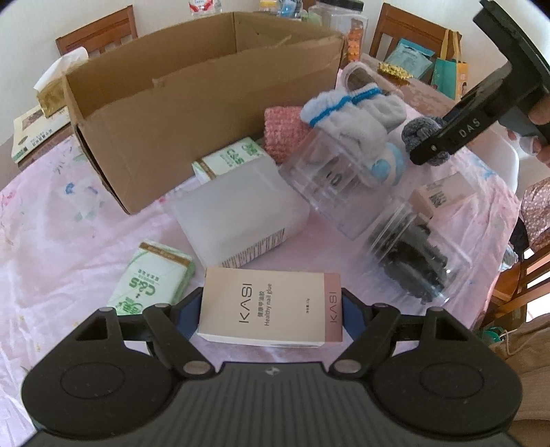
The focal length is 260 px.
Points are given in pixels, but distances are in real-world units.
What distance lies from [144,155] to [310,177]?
0.129 m

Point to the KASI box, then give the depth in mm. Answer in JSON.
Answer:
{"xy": [271, 306], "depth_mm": 125}

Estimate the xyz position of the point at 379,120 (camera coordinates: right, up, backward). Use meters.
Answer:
(0.119, 0.122, -0.246)

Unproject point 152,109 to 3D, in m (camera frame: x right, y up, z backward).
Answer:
(-0.085, 0.087, -0.153)

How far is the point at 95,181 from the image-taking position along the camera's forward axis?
0.236 m

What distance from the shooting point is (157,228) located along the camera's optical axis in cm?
20.4

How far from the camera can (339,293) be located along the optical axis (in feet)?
0.427

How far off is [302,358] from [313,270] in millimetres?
66

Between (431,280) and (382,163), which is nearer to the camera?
(431,280)

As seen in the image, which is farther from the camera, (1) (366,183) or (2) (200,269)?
(2) (200,269)

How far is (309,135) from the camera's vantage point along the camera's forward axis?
0.504 ft

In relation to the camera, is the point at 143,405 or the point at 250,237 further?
the point at 250,237

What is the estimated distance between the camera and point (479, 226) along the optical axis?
0.694 feet

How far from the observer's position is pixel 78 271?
17.8cm

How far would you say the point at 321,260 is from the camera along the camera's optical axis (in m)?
0.192

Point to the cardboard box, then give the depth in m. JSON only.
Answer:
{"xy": [192, 103], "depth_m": 0.174}

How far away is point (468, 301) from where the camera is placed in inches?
6.62

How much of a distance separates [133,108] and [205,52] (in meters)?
0.283

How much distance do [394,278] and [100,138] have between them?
23.0cm
